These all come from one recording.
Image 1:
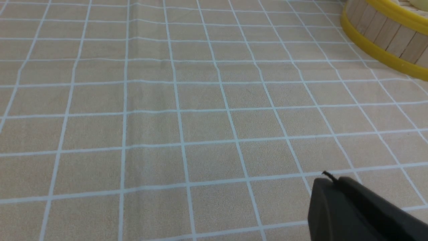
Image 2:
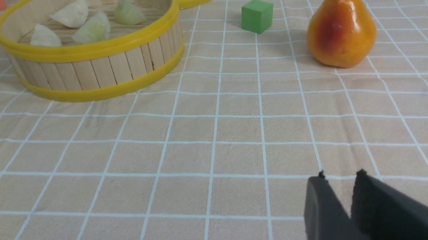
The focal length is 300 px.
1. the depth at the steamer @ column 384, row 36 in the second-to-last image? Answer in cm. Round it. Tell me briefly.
About 38 cm from the camera.
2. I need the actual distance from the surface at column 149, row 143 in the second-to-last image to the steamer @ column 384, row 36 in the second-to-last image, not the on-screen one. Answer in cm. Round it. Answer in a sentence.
It's about 32 cm.
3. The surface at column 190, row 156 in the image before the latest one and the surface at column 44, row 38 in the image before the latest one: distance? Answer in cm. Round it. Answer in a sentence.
My estimate is 22 cm.
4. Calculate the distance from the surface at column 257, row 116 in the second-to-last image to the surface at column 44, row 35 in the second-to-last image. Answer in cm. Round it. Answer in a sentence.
That's roughly 25 cm.
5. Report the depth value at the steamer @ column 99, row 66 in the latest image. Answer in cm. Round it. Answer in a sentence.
The steamer @ column 99, row 66 in the latest image sits about 33 cm away.
